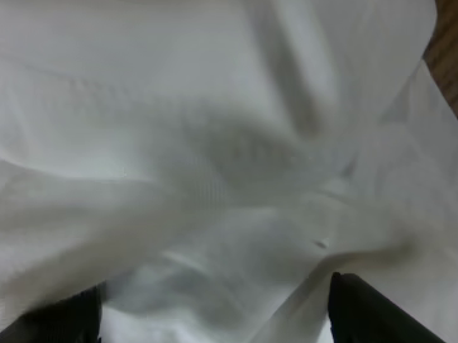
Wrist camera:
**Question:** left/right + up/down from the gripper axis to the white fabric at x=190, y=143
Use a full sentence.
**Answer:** Aligning the claw with the white fabric at x=190, y=143 in gripper coordinates takes 0.8 centimetres to the left and 3.2 centimetres up.

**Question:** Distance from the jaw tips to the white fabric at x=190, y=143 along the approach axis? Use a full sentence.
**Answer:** The gripper's remaining advance to be level with the white fabric at x=190, y=143 is 1.3 centimetres.

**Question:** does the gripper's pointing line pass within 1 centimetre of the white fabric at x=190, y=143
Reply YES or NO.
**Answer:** NO

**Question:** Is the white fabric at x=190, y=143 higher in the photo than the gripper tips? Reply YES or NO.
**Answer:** YES.

